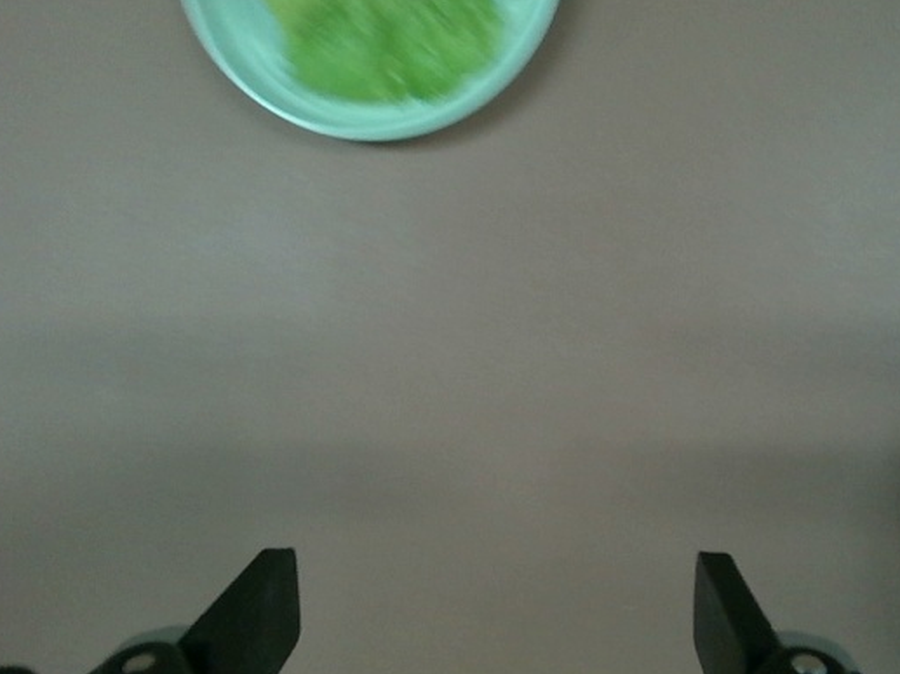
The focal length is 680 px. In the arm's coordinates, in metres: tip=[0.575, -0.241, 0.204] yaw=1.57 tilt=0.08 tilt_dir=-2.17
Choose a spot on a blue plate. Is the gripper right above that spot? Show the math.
Blue plate: at (237, 28)
Spot straight below the gripper: (545, 434)
Offset right in the image ≈ -0.156 m
Offset up in the image ≈ 0.218 m
Image right, in the arm's axes = (cos(yaw), sin(yaw)) = (cos(1.57), sin(1.57)) = (0.001, 1.000)
Image up, in the arm's axes = (-sin(yaw), cos(yaw)) = (-1.000, 0.001)
Move = offset right × image right + offset up × image up = -0.156 × (0.001, 1.000) + 0.218 × (-1.000, 0.001) = (-0.218, -0.156) m
Goal = tip + move = (0.575, -0.241) + (-0.218, -0.156) = (0.357, -0.397) m
Length of the move = √((-0.218)² + (-0.156)²) = 0.268 m
Lined up (within 0.02 m)? 0.268 ≥ 0.02, so no
